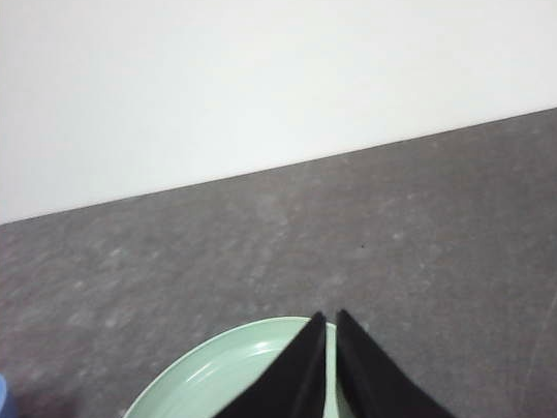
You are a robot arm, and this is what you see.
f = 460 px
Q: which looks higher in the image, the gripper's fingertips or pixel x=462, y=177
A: pixel x=462, y=177
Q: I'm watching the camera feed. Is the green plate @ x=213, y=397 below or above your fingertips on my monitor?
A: below
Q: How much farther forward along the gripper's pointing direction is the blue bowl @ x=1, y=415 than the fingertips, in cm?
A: 16.7
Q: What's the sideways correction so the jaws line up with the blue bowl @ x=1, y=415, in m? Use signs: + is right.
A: -0.247
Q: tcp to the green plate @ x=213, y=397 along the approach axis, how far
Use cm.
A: 19.3
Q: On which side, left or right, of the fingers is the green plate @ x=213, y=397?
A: left
